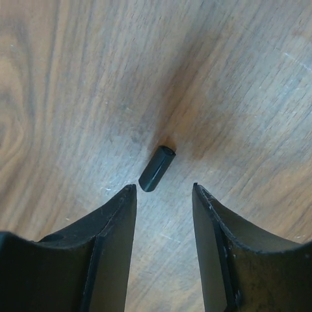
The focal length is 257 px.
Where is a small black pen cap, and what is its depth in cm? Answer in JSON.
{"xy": [157, 168], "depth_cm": 16.1}
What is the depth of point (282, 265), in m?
0.04
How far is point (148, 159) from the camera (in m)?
0.17
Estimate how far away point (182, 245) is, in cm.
19.5
